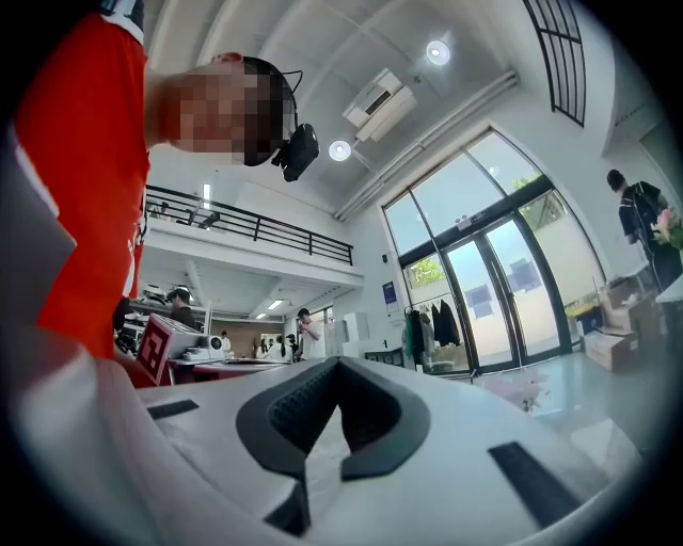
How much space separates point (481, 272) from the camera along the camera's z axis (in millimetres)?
2094

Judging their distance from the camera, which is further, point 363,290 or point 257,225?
point 363,290

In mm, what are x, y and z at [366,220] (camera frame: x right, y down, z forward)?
(683, -1346, 4061)

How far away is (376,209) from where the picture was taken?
3.85 metres

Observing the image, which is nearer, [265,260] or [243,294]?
[265,260]

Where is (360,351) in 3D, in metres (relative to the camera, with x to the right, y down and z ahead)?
(0.393, 1.595, 2.997)

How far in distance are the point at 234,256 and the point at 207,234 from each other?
1.842 feet

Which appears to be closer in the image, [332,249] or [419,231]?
[419,231]

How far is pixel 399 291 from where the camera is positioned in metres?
2.97

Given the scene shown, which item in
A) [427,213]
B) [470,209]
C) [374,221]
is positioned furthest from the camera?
[374,221]

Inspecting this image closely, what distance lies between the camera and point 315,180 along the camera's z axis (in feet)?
14.06

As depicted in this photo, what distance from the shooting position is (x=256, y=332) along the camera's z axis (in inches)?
222.77

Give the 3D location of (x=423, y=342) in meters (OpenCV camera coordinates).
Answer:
(1.323, 1.144, 2.284)

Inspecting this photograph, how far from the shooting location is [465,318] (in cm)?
216.0

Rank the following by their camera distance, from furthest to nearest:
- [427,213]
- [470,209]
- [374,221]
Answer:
1. [374,221]
2. [427,213]
3. [470,209]

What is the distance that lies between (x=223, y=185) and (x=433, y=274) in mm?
6109

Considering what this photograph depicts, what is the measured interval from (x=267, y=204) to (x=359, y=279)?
9.087ft

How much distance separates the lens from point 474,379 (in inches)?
65.80

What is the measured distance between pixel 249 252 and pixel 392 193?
10.969 ft

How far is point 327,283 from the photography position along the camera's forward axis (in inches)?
132.30

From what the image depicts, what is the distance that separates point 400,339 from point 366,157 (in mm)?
4365

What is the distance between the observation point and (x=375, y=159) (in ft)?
12.18

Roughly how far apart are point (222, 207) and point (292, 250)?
1.65 meters
